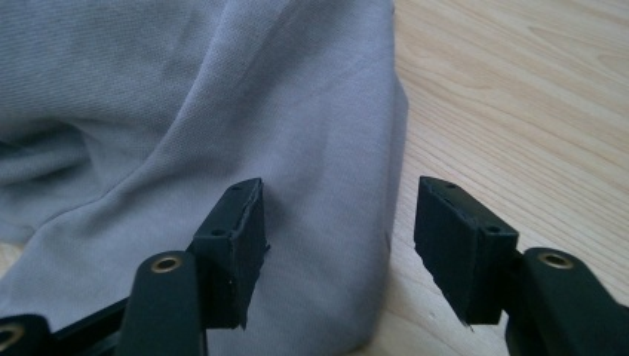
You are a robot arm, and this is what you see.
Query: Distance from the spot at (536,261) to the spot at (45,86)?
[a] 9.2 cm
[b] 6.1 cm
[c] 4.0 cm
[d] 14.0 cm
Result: [d] 14.0 cm
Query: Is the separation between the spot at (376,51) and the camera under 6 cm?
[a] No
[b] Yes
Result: [a] No
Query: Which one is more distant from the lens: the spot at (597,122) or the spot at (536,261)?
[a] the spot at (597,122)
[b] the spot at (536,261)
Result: [a] the spot at (597,122)
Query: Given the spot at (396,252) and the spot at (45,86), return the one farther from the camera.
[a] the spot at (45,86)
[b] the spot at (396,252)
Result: [b] the spot at (396,252)
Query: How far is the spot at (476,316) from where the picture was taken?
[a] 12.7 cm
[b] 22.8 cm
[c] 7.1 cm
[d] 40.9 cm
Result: [c] 7.1 cm
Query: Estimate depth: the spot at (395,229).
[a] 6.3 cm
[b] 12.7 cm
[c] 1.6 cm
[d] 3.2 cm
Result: [b] 12.7 cm
